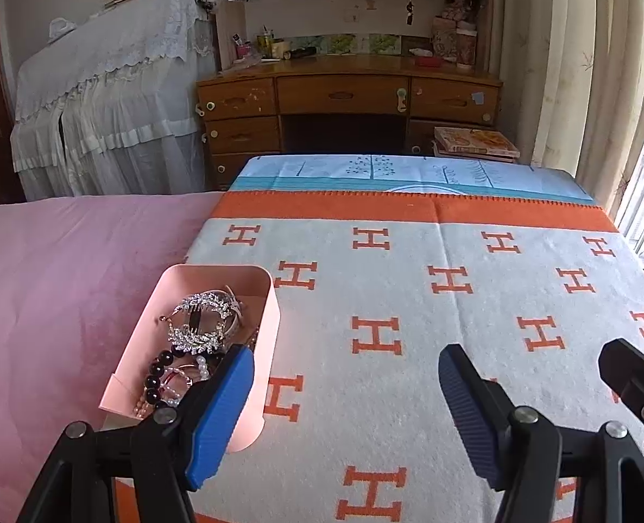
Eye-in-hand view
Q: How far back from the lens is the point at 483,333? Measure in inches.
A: Estimated at 11.6in.
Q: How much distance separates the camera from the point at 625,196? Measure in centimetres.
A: Around 42.6cm.
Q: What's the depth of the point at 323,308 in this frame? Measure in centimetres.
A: Looks like 34.2cm.
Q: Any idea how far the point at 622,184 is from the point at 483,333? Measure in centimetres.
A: It's about 48.4cm.
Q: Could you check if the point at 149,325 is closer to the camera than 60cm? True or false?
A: true
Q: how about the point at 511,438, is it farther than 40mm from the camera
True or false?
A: true
